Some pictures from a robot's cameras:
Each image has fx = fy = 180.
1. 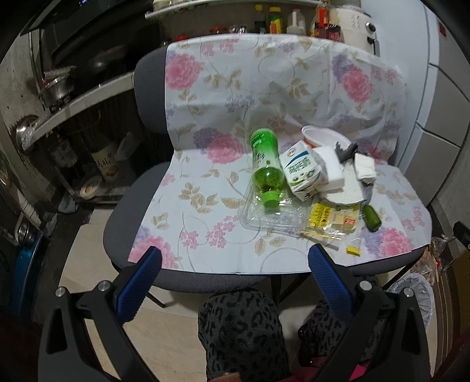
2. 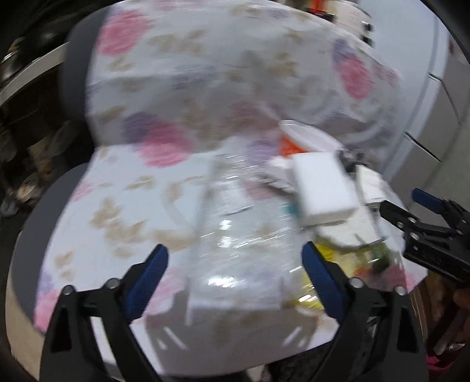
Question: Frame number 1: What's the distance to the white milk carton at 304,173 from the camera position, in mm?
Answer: 315 mm

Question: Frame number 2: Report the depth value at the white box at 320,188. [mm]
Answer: 205 mm

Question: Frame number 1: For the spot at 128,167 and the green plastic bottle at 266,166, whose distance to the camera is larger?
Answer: The spot at 128,167

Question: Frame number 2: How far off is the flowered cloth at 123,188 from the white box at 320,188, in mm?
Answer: 293 mm

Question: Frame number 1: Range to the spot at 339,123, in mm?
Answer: 436 mm

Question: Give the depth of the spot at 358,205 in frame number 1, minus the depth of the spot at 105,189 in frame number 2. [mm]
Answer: 45 mm

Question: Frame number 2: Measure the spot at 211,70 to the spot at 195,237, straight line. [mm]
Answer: 258 mm

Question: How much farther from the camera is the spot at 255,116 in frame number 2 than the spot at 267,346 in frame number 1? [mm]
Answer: 103 mm

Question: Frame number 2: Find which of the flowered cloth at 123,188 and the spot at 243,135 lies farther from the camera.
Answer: The spot at 243,135

